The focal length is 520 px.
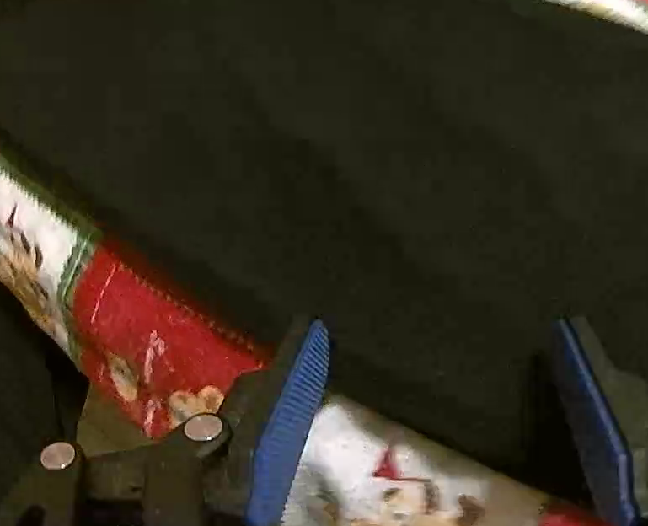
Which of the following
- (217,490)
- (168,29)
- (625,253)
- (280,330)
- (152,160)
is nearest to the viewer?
(217,490)

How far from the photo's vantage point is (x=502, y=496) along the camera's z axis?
114 millimetres

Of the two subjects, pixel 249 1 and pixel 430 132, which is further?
pixel 249 1

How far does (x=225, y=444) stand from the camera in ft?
0.270

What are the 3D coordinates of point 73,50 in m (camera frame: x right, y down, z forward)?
(-0.124, -0.093, 0.211)

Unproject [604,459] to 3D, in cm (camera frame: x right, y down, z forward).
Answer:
(4.4, 3.4, 7.2)

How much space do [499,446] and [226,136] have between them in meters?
0.126

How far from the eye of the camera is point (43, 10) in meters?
0.232

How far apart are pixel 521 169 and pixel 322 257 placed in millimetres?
62

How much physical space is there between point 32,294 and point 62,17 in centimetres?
13.9

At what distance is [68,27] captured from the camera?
219 millimetres

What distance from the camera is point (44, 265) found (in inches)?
7.43

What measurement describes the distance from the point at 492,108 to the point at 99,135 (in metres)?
0.147

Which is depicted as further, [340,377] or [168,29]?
[168,29]

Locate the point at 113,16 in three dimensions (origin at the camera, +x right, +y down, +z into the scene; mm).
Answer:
(-106, -110, 213)

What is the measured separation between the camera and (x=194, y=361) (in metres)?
0.156

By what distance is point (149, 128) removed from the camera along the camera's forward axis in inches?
7.12

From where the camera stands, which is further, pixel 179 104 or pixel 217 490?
pixel 179 104

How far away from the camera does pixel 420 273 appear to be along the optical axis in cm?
13.5

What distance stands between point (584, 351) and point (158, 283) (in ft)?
0.424

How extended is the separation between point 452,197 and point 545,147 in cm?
3.3

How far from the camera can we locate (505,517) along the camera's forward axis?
11.2cm

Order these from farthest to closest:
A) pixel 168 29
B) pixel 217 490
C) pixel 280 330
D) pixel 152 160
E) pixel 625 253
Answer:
pixel 168 29 → pixel 152 160 → pixel 280 330 → pixel 625 253 → pixel 217 490
